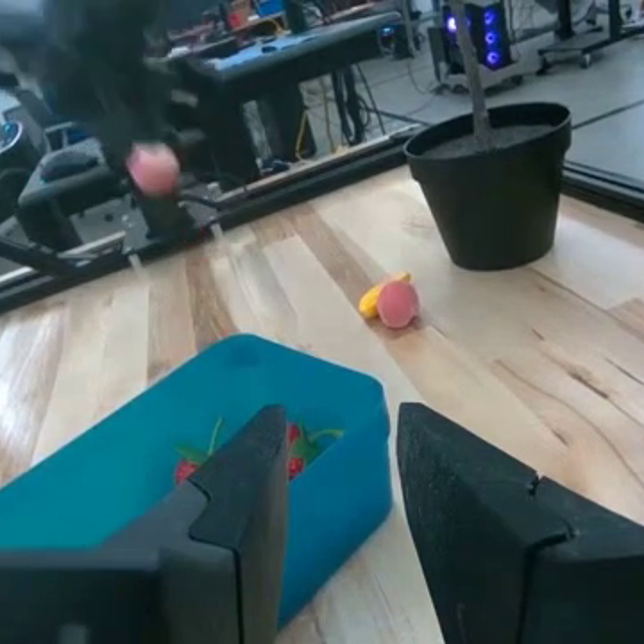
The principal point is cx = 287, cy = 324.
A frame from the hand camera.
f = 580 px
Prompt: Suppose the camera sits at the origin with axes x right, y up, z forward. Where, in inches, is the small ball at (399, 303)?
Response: 3.1, 0.6, 16.4

